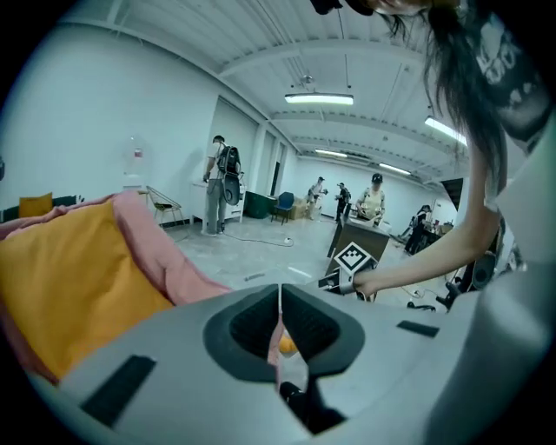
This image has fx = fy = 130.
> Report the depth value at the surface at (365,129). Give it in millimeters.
2539
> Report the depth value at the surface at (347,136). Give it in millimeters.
3224
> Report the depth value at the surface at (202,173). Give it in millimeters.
2106
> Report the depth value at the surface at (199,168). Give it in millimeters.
2004
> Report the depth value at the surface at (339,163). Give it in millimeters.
4459
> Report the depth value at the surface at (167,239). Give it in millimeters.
369
